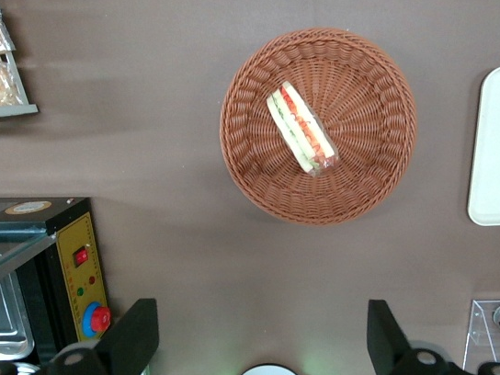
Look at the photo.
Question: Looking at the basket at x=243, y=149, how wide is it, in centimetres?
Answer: Approximately 29.1 cm.

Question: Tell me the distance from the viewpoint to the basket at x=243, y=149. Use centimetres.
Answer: 56.9 cm.

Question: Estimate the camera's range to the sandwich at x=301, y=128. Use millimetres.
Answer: I'd say 494 mm.

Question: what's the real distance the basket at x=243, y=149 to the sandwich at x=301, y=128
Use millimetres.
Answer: approx 119 mm

